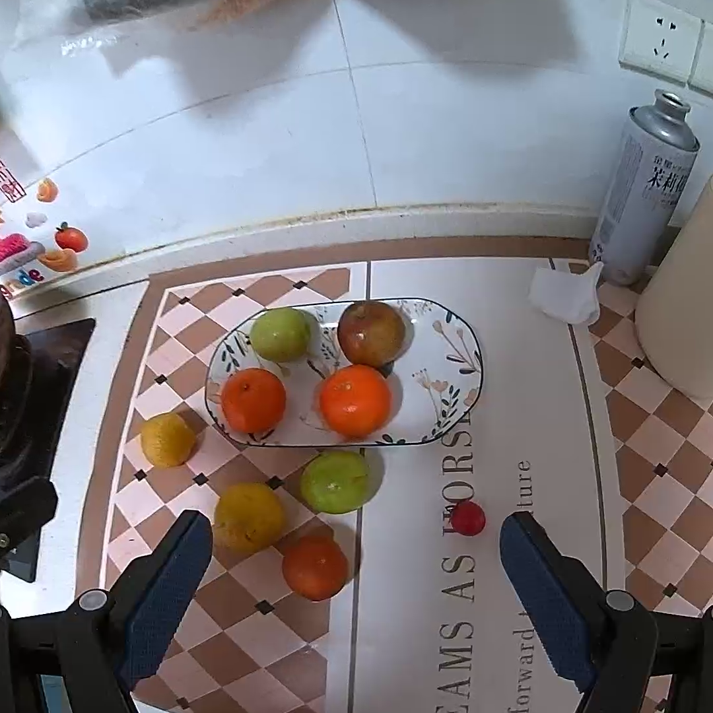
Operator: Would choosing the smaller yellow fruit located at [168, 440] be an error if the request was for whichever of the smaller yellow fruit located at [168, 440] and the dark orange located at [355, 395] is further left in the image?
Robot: no
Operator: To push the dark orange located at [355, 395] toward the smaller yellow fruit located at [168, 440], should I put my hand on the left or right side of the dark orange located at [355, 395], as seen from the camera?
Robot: right
